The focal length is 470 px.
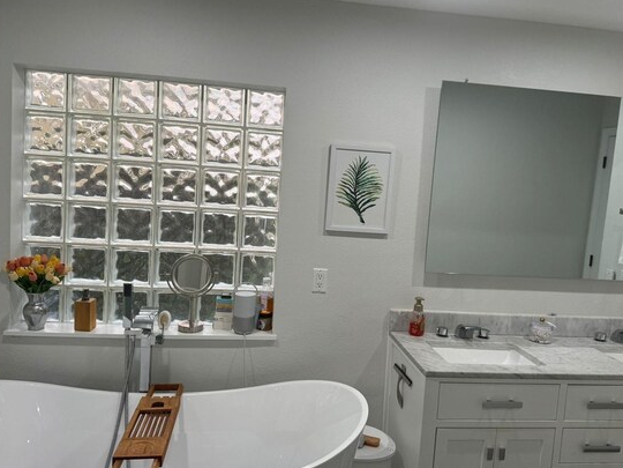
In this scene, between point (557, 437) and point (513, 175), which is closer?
point (557, 437)

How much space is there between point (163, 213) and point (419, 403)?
4.97 feet

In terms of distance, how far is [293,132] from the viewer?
7.46 ft

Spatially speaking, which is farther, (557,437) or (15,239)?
(15,239)

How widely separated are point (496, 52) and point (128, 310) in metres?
2.15

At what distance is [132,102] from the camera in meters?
2.33

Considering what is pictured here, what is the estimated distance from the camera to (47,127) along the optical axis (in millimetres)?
2314

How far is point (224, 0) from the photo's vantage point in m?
2.18

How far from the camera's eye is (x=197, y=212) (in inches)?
94.8

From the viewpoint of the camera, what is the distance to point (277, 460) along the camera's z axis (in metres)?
2.09

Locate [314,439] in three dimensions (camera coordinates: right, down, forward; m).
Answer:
(0.01, 0.89, 2.05)

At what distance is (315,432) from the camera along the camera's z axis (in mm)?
2073

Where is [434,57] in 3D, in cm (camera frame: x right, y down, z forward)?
(60, -86, 229)

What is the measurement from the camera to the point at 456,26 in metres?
2.28

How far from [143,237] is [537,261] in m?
2.01

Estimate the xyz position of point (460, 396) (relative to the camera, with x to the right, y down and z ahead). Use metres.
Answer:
(0.60, 0.65, 1.87)

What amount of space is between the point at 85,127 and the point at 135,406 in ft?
4.41

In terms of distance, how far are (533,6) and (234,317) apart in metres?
2.01

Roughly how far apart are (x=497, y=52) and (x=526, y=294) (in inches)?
48.7

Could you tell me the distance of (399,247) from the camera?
7.77ft

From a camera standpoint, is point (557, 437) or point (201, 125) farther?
point (201, 125)
